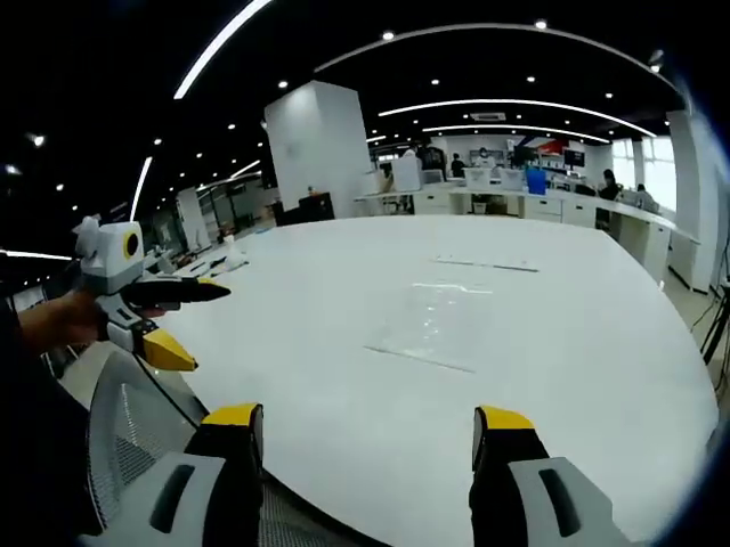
The point at (185, 345) vs the point at (494, 421): is the first one farther from the camera? Return a boolean.
True
whats closer to the camera the point at (293, 239) or the point at (272, 300)
point at (272, 300)
In the actual world, the point at (494, 421) is how far from the point at (185, 345) (cm)?
59.8
How far off is the point at (324, 445) from the point at (293, 239) (cm)?
108.9
Given the point at (536, 373) and the point at (432, 172), return the one closer to the camera.
point at (536, 373)
